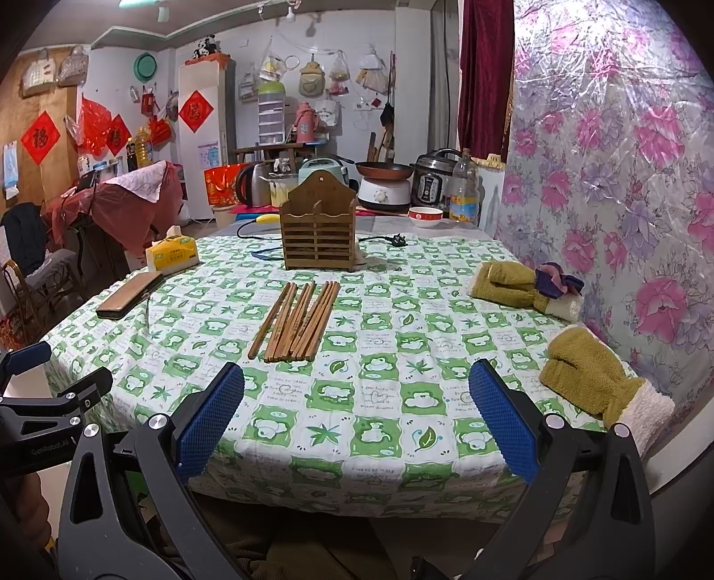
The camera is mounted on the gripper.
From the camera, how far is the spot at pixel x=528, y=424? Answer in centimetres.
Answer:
6.5 cm
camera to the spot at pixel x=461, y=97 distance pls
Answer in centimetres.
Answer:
100.4 cm
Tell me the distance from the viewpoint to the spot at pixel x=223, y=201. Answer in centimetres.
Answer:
203.1 cm
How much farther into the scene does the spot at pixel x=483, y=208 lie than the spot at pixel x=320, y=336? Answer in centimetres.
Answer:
71.3 cm
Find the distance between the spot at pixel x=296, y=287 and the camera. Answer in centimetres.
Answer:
47.5 cm
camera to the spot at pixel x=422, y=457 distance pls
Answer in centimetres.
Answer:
19.1 cm
